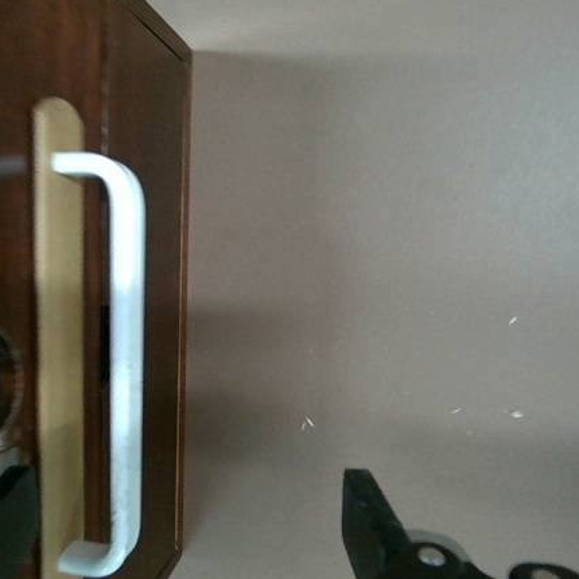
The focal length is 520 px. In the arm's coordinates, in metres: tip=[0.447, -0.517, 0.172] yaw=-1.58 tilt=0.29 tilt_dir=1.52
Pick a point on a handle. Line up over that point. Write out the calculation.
Handle: pixel (125, 362)
Going straight down, the gripper lands at: (284, 376)
Gap right in the image: about -0.031 m
Gap up in the image: about 0.038 m
Image right, in the arm's axes = (cos(yaw), sin(yaw)) = (cos(-1.58), sin(-1.58)) = (-0.009, -1.000)
Image up, in the arm's axes = (-sin(yaw), cos(yaw)) = (1.000, -0.009)
Move = gap right * image right + gap up * image up = -0.031 * (-0.009, -1.000) + 0.038 * (1.000, -0.009) = (0.038, 0.031) m
Target = tip + move = (0.447, -0.517) + (0.038, 0.031) = (0.485, -0.486) m
Distance to move = sqrt(0.038^2 + 0.031^2) = 0.049 m
Lined up already (within 0.02 m)? 0.049 >= 0.02, so no
